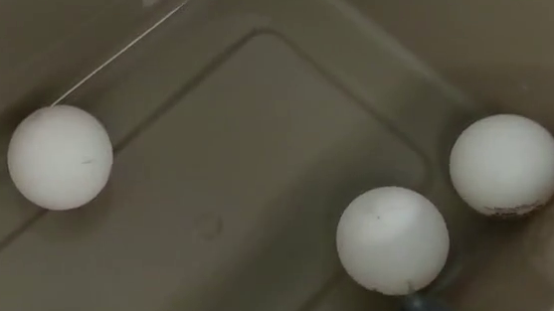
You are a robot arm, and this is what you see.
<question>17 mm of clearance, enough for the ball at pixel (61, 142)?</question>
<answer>Nope.</answer>
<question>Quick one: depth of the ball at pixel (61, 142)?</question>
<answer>328 mm.</answer>
